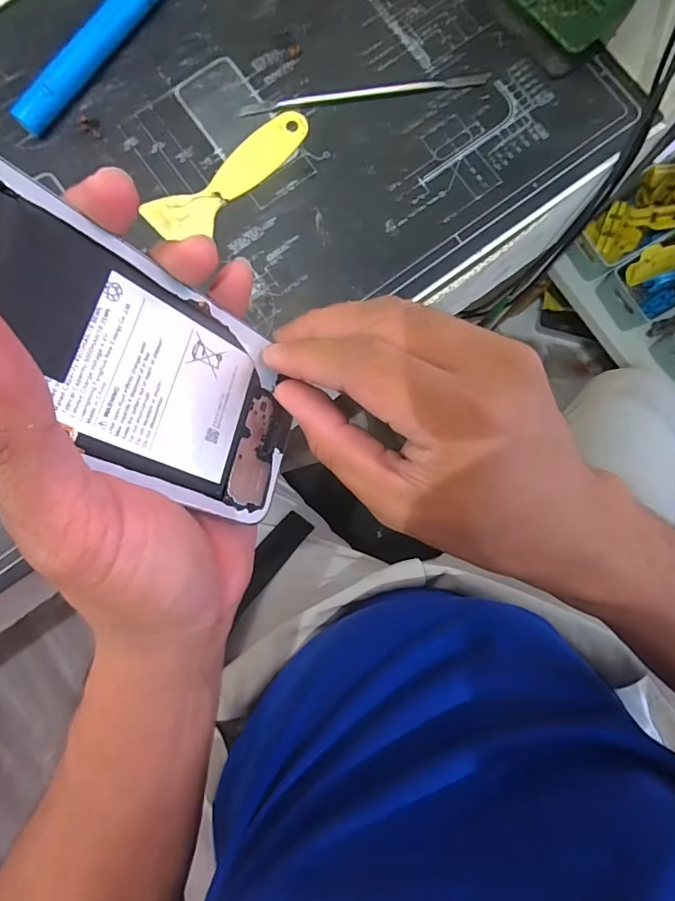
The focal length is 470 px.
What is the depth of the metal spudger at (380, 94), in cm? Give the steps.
Edge pixels: (242, 110), (487, 79)
Physical span ≈ 17.0 cm
Span in the image = √((487 - 242)² + (110 - 79)²) = 247 px
Distance = focal length · physical span / span in the image = 470 · 17.0 / 247 = 32.3 cm
